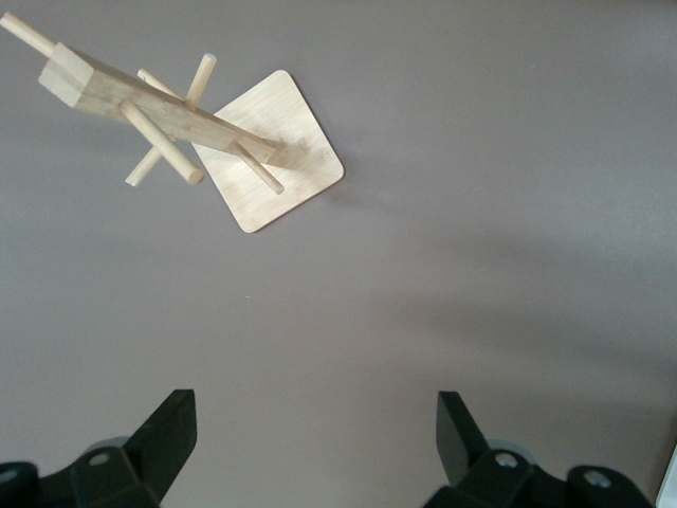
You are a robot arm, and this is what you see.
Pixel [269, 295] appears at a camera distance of 577 millimeters.
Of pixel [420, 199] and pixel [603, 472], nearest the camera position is pixel [603, 472].
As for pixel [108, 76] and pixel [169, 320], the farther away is pixel [169, 320].
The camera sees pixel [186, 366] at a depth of 608 millimeters.
